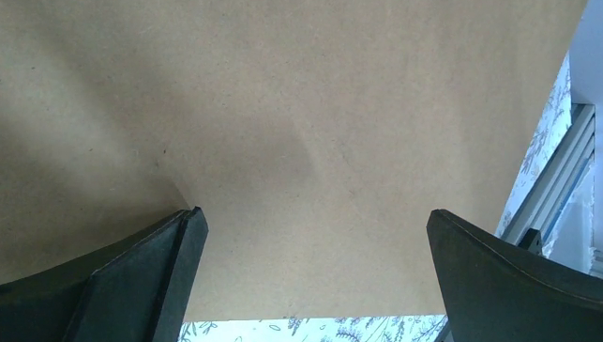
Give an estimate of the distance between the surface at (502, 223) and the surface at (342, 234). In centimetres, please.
It's about 22.8 centimetres.

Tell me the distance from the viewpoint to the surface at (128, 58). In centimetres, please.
The depth is 13.0 centimetres.

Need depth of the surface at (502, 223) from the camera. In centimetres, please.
Maybe 37.3 centimetres.

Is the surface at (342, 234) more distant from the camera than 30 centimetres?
no

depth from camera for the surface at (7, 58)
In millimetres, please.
Roughly 110 millimetres.

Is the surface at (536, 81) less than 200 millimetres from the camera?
no

